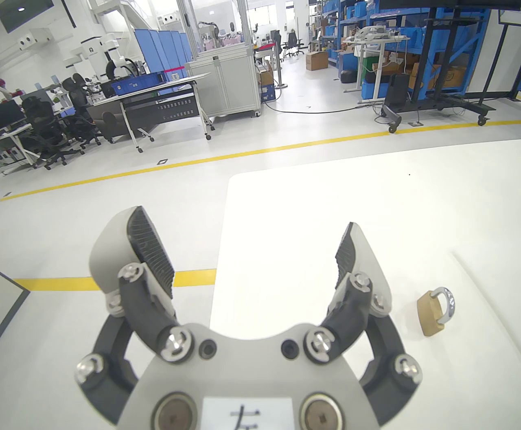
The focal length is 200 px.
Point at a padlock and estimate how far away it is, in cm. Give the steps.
Pixel: (433, 314)
Opposite edges: (429, 290), (443, 329)
Size in the image = √((443 - 429)² + (329 - 290)²) = 41 px
True size ≈ 4.3 cm
Depth = focal length × true size / size in the image = 200 × 4.3 / 41 = 21.0 cm
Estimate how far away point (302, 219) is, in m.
0.380
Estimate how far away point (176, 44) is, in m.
5.132
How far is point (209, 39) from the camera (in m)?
2.538
